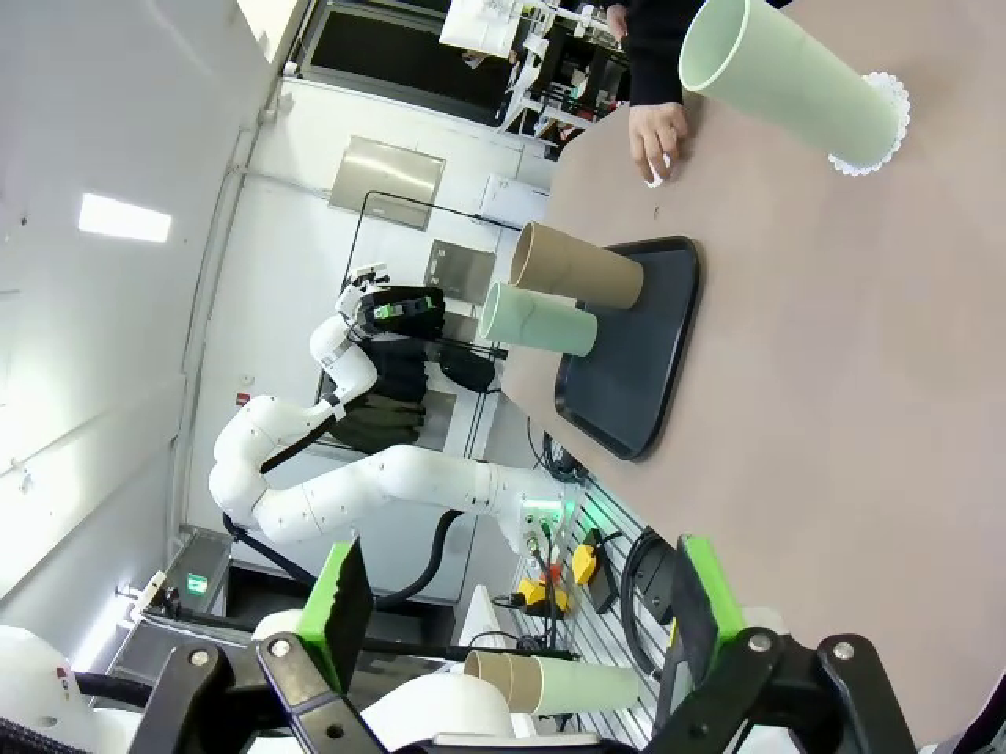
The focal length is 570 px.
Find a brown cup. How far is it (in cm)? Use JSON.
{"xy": [557, 263], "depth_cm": 66.4}
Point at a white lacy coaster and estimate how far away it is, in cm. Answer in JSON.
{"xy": [882, 82], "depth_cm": 33.3}
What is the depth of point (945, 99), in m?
0.272
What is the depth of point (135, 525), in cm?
336.2
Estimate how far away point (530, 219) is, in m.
4.343
